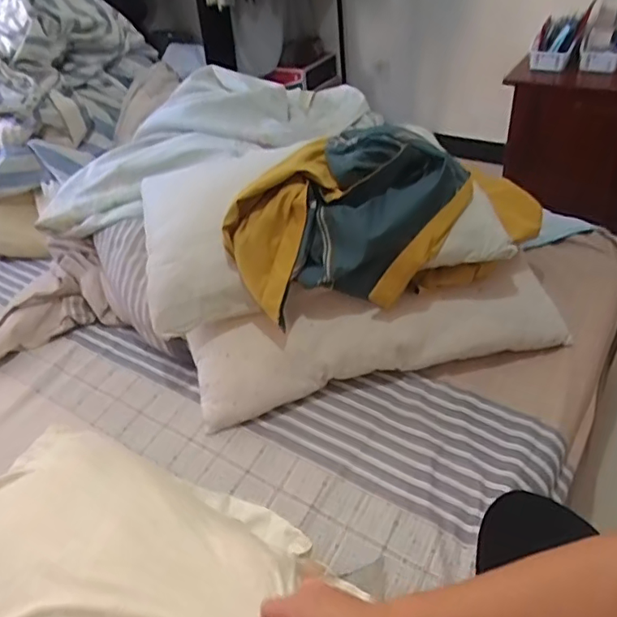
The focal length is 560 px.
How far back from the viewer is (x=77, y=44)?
52.04 inches

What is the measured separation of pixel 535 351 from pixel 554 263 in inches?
9.29

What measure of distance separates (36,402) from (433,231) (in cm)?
75.0

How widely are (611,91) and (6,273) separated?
63.90 inches

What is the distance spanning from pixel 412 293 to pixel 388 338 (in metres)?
0.08

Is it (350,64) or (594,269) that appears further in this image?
(350,64)

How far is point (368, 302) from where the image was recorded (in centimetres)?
90.5

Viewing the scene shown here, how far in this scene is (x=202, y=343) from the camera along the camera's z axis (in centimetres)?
95.3

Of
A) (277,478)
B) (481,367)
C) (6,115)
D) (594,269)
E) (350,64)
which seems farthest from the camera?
(350,64)

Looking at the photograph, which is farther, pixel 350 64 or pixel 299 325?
pixel 350 64

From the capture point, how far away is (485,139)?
6.940 feet

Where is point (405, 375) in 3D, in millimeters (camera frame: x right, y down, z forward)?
(166, 115, 961)

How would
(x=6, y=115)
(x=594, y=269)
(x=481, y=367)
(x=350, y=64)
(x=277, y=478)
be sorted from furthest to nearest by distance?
(x=350, y=64), (x=6, y=115), (x=594, y=269), (x=481, y=367), (x=277, y=478)

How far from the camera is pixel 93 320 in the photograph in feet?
3.79

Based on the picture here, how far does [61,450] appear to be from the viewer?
0.74m

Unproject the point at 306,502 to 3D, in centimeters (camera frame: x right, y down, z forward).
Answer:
(-0.3, 28.5, 82.5)

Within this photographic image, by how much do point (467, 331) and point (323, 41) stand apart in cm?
171.8

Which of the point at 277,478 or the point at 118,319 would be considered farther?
the point at 118,319

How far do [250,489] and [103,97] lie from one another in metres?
1.01

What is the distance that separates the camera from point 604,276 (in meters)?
1.09

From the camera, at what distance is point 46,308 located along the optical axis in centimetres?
113.6

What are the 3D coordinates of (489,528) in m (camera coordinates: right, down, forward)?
(0.237, 0.289, 0.735)

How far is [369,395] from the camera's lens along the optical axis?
3.113ft
